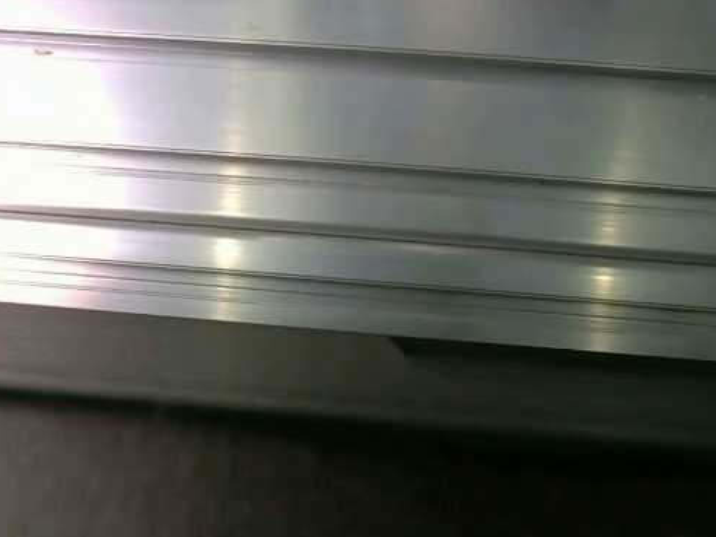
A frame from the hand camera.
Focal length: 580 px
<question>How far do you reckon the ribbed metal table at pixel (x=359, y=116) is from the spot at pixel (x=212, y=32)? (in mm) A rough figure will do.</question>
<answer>~59 mm.</answer>
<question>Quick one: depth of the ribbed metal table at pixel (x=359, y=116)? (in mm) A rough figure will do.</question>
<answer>~200 mm.</answer>
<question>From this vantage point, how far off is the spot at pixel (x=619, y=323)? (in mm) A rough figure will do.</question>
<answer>~230 mm.</answer>
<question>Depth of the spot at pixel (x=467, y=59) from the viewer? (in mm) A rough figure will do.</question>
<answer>~199 mm.</answer>
